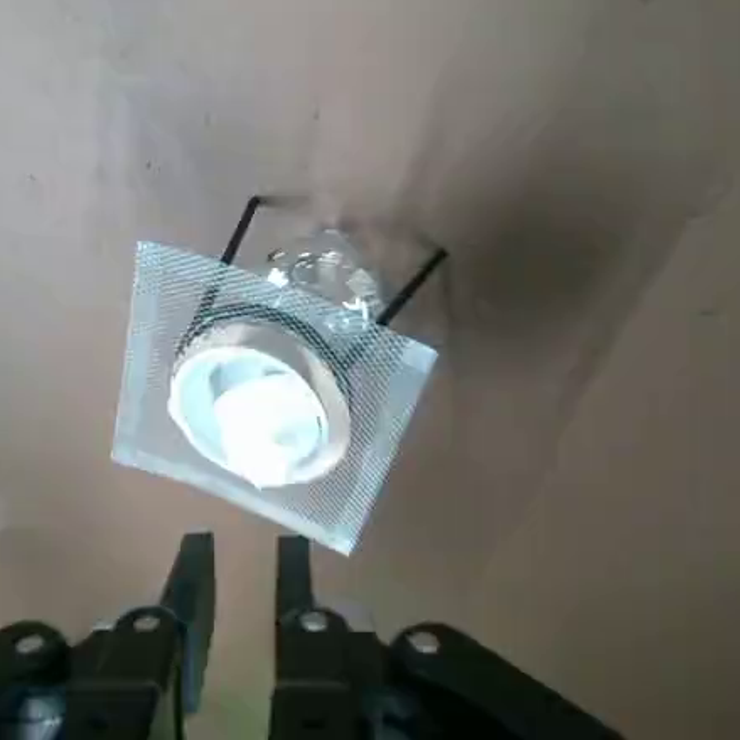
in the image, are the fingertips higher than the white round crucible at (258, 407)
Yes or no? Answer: No
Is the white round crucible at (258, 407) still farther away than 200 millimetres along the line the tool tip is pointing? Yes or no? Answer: No
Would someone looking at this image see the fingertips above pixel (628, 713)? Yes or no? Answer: Yes
